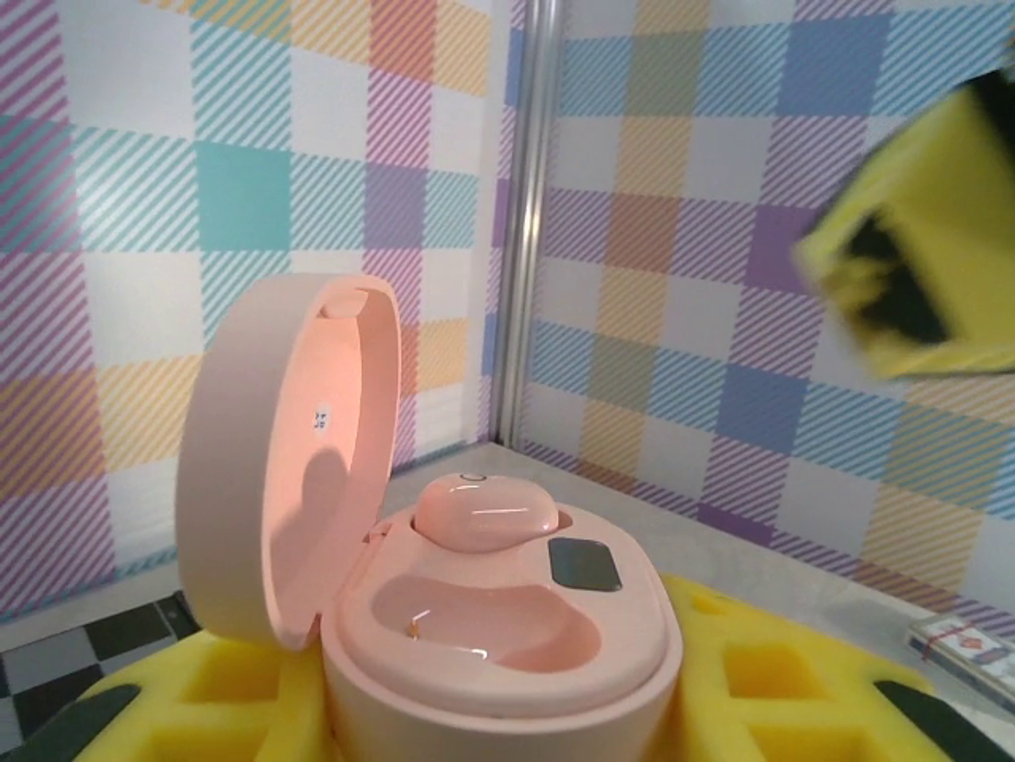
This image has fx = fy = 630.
Question: After a left-right flip of the picture, where would the lid located at <305, 484> sit relative to the pink earbud located at <467, 511>: right or left?
[A] left
[B] right
Answer: [B] right

Question: If someone behind the camera can't find the lid located at <305, 484>, should I say check to the right or left of the pink earbud located at <467, 511>?
[A] right
[B] left
Answer: [B] left

